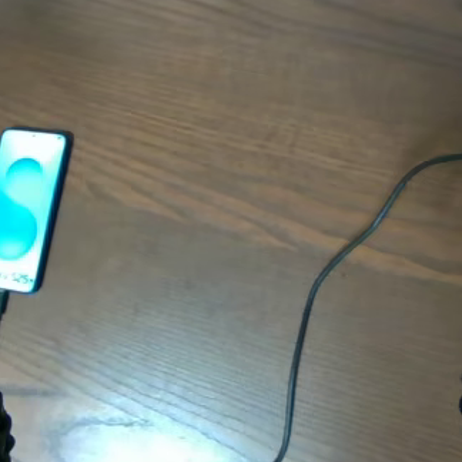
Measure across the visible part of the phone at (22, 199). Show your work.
True size ≈ 15.7 cm
Endpoints: (3, 288), (37, 129)
Size in pixels = √((37 − 3)² + (288 − 129)²) = 163 px
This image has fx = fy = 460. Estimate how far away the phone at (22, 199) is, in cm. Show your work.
Distance from the camera = focal length × true size ÷ size in pixels = 460 × 15.7 ÷ 163 = 44.3 cm
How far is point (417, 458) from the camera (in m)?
0.360
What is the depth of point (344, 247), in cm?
39.6
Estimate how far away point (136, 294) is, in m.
0.420
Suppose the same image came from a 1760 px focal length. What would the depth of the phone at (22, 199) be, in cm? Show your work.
Distance from the camera = focal length × true size ÷ size in pixels = 1760 × 15.7 ÷ 163 = 169.5 cm
